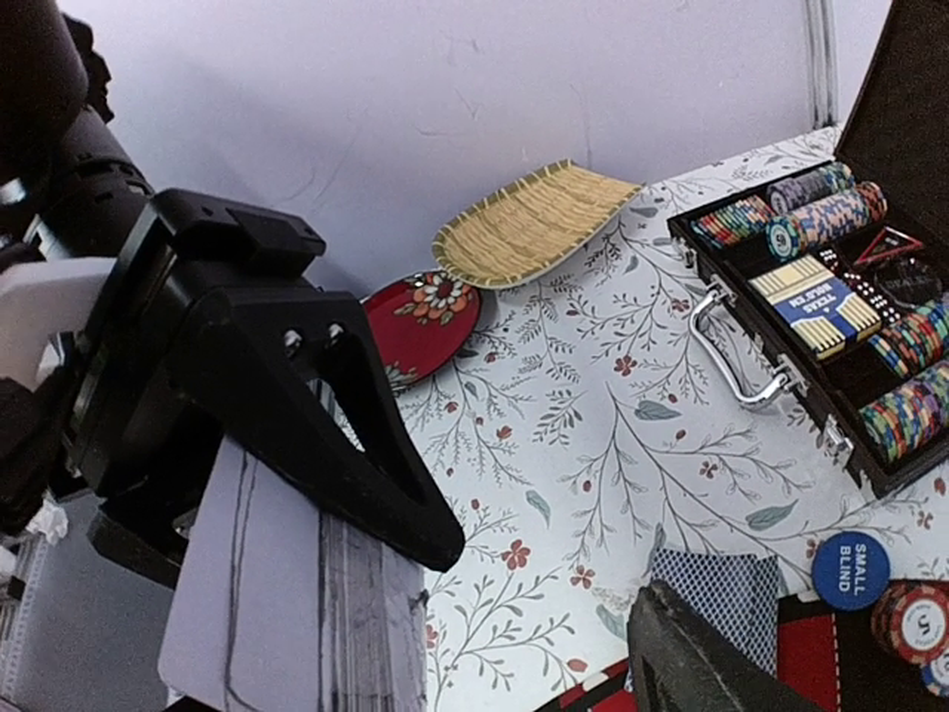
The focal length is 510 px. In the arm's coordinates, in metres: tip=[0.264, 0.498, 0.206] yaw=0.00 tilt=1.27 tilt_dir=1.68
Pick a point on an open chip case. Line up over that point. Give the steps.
Open chip case: at (831, 297)
Where the gripper would land: (606, 702)
Error right in the image ≈ 0.216 m
Error up in the image ≈ 0.216 m
Image right, in the arm's axes = (cos(yaw), sin(yaw)) = (cos(0.00), sin(0.00)) = (1.000, 0.000)
Image up, in the arm's axes = (-sin(yaw), cos(yaw)) = (0.000, 1.000)
Move = error right * image right + error up * image up = 0.216 * (1.000, 0.000) + 0.216 * (0.000, 1.000) = (0.216, 0.216) m
New position = tip + move = (0.264, 0.498) + (0.216, 0.216) = (0.480, 0.714) m
Length of the move = sqrt(0.216^2 + 0.216^2) = 0.305 m
Lined up before moving (within 0.02 m)? 0.305 >= 0.02, so no
